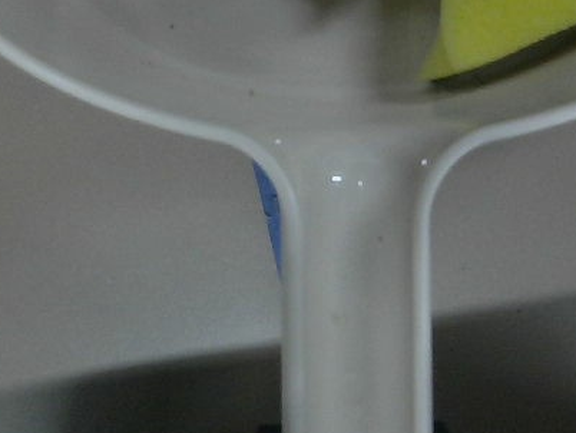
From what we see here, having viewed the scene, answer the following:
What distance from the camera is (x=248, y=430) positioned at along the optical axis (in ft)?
0.823

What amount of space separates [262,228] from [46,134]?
0.079 metres

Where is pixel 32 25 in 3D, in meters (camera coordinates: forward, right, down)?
(0.177, -0.067, -0.050)

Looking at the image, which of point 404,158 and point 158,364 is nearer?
point 404,158

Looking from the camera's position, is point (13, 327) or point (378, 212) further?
point (13, 327)

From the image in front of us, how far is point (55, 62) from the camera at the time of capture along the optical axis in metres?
0.167

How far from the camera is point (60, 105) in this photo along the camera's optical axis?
0.223 m

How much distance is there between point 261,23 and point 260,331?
4.19 inches

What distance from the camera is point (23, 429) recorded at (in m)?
0.256

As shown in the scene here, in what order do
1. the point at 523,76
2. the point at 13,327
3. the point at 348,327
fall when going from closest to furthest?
the point at 348,327
the point at 523,76
the point at 13,327

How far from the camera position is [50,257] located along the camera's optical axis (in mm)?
237

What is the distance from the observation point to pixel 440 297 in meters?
0.232

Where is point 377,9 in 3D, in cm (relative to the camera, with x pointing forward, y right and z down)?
(20.8, 2.8, -6.5)

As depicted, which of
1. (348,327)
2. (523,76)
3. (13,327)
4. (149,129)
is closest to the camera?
(348,327)

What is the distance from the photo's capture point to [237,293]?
0.236 meters

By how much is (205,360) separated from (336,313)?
11.1 cm

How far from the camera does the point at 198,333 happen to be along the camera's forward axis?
242mm

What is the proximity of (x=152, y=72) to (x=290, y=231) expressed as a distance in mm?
81

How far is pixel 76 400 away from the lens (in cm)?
25.2

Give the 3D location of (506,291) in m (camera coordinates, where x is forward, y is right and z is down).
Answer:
(0.230, 0.076, 0.026)

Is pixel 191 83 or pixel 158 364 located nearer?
pixel 191 83

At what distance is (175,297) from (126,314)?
0.76 inches

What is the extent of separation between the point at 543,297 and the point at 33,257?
180 millimetres
